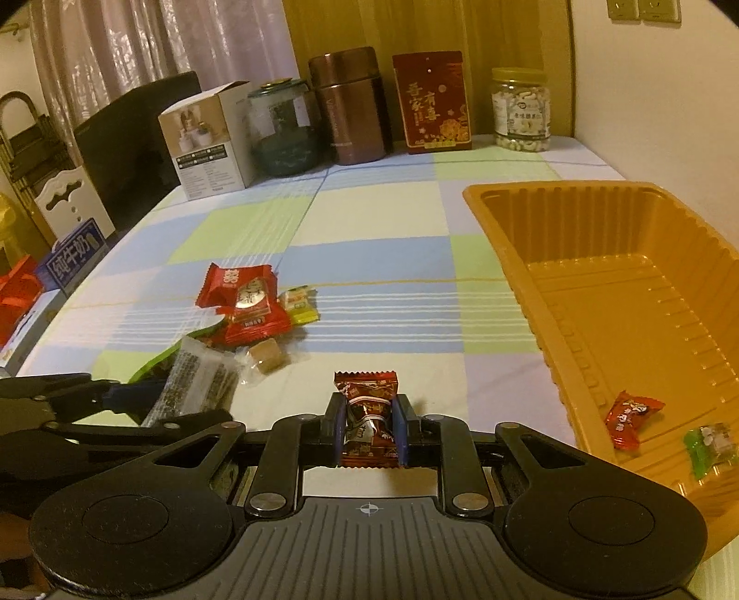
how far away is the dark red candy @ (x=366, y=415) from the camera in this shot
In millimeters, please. roughly 135 mm
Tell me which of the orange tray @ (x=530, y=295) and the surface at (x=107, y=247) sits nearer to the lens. the orange tray @ (x=530, y=295)
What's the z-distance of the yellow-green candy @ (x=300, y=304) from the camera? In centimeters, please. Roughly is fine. roughly 27 cm
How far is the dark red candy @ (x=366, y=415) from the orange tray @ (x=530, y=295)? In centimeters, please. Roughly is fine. roughly 9 cm
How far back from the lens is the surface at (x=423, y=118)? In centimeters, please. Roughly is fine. roughly 46 cm
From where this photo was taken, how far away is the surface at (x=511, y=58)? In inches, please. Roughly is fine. roughly 17 in
